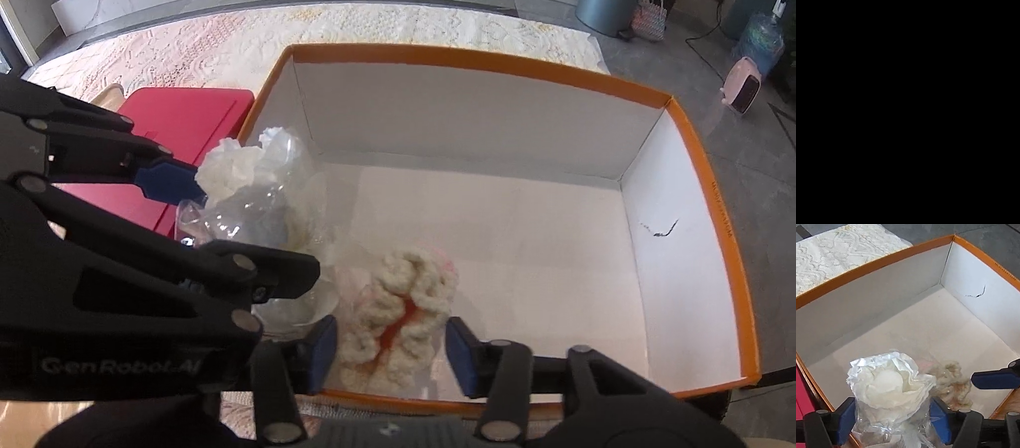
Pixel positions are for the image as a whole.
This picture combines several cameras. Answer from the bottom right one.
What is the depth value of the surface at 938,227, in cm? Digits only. 140.4
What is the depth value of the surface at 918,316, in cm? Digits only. 35.6
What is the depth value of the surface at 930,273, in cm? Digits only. 36.7
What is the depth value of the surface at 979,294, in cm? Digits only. 35.7
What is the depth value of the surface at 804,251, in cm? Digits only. 42.4
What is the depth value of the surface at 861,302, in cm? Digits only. 28.9
